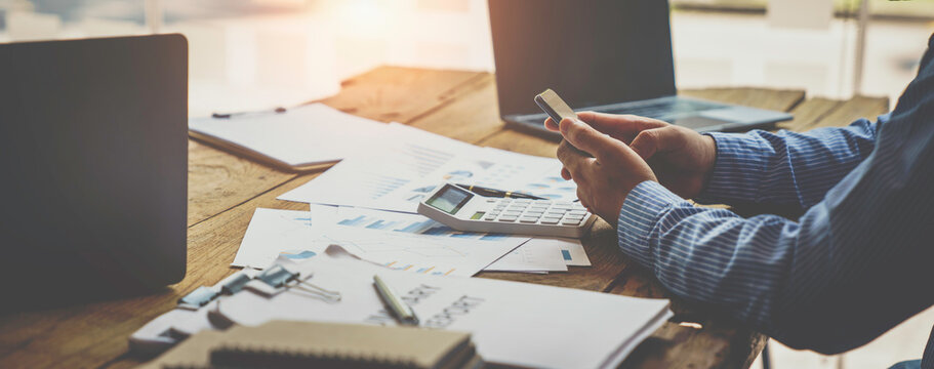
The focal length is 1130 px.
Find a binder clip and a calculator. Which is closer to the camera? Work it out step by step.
Binder clip: at (289, 283), depth ≈ 93.7 cm
Calculator: at (504, 214), depth ≈ 109.7 cm
Comparison: 93.7 < 109.7
Closer to the camera: binder clip
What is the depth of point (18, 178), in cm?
90.6
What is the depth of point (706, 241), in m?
0.98
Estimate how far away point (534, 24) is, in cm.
146.9
